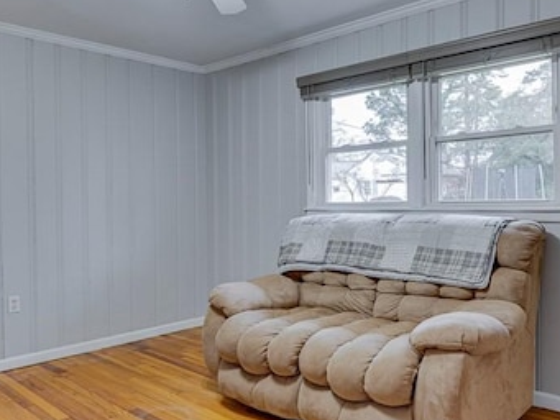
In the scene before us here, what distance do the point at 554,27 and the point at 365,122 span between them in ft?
4.21

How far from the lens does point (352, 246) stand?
3.12 metres

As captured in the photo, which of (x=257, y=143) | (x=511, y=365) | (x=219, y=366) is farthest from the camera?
(x=257, y=143)

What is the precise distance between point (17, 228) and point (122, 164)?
91 cm

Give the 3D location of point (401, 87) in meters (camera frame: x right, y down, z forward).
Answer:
(0.76, -0.76, 3.34)

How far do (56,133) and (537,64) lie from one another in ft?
10.2

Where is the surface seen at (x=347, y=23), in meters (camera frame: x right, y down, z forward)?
(0.44, -1.21, 3.51)

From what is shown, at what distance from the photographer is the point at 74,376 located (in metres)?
3.35

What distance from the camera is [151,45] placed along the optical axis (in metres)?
4.01

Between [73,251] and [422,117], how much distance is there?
8.55 feet

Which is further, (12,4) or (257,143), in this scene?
(257,143)

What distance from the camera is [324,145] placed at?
3.80 metres

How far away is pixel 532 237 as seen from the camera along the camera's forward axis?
2.50 m

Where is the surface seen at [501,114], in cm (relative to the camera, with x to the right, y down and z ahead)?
(121, -52, 288)

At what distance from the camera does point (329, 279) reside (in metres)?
3.16

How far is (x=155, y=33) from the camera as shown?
374 centimetres

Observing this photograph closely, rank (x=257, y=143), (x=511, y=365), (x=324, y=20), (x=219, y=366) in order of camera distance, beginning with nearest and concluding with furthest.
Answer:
(x=511, y=365) → (x=219, y=366) → (x=324, y=20) → (x=257, y=143)

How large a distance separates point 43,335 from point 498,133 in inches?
128

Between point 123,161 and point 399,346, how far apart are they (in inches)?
111

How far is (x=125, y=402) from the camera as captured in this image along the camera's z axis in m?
2.88

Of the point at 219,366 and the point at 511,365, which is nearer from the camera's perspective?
the point at 511,365

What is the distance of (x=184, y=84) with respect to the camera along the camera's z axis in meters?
4.56

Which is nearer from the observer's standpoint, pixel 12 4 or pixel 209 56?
pixel 12 4
